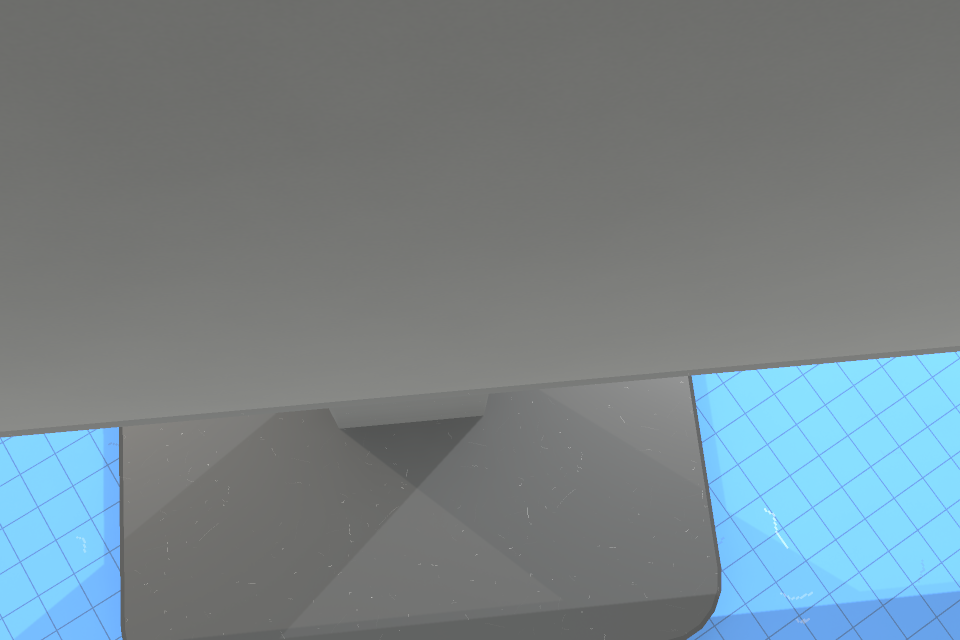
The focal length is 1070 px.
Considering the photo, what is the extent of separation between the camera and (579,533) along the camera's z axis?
39.8 centimetres

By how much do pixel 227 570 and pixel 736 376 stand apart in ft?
0.686

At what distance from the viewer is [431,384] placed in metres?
0.297

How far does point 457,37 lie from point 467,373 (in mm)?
174

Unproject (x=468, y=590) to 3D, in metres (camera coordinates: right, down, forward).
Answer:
(-0.004, 0.099, 0.391)

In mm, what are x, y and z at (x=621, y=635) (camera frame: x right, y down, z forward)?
(51, 114, 389)

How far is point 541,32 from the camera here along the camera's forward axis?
0.398 ft

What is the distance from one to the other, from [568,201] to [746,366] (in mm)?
164

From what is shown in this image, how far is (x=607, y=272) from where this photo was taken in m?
0.213

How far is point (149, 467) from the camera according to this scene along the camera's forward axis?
398 mm

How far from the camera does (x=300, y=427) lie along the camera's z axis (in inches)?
15.92

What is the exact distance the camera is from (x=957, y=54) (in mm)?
137

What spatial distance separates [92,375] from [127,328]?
40 millimetres

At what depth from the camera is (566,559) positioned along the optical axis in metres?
0.395

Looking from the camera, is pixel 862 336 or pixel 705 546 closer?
pixel 862 336

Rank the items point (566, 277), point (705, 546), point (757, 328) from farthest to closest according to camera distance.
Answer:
point (705, 546), point (757, 328), point (566, 277)

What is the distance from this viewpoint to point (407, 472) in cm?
40.1

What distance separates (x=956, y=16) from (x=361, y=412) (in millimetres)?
278

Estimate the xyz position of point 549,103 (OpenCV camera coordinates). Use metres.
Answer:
(0.009, -0.028, 0.139)

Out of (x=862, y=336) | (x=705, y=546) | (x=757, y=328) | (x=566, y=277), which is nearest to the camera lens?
(x=566, y=277)

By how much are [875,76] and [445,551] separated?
287mm

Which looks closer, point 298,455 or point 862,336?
point 862,336

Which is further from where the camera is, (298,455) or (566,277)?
(298,455)
